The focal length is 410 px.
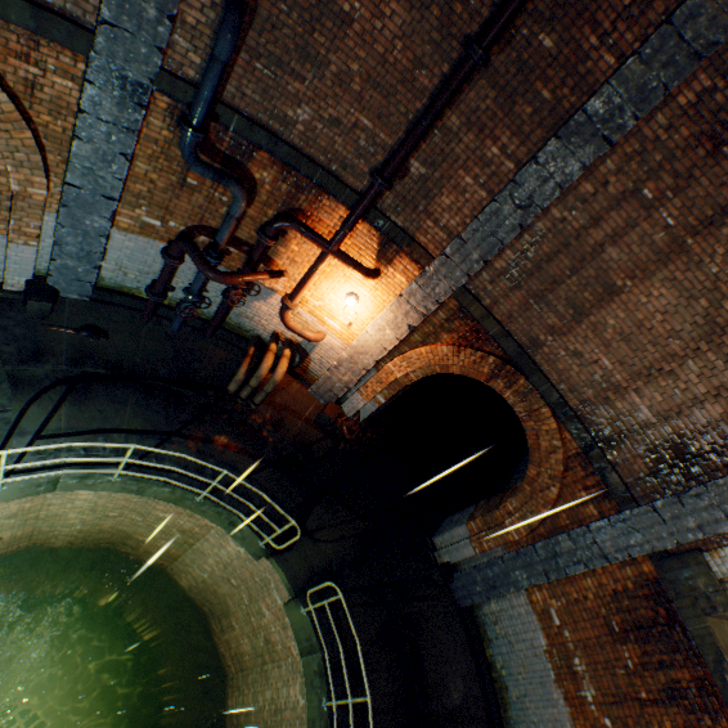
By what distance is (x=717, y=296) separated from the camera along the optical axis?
5829 mm

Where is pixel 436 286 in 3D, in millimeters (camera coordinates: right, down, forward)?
(1349, -1427, 7531)

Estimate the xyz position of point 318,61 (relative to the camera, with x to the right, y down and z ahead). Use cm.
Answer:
(-61, -410, 565)

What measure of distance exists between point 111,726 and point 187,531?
30.5 feet

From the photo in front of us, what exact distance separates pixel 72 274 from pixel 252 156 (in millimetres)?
3843

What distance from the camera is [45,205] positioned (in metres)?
6.41

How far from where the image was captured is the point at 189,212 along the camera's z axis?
23.4 feet

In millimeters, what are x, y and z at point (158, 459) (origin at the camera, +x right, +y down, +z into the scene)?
(-3676, 1726, 7492)

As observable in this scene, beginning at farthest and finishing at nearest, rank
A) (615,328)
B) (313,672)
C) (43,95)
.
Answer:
(313,672), (615,328), (43,95)

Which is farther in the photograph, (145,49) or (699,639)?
(699,639)

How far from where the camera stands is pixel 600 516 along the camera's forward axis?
23.4ft

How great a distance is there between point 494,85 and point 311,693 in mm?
10208

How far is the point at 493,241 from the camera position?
6802mm

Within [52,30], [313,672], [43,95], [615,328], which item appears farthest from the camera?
[313,672]

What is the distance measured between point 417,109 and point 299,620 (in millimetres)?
8907

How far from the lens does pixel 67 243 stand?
6850 mm

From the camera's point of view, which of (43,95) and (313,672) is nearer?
(43,95)

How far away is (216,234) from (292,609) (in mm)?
7008

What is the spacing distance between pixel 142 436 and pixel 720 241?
9702 millimetres

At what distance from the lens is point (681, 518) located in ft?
20.1

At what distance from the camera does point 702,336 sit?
6011mm

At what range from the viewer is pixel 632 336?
21.5 feet

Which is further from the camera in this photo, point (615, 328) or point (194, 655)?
point (194, 655)
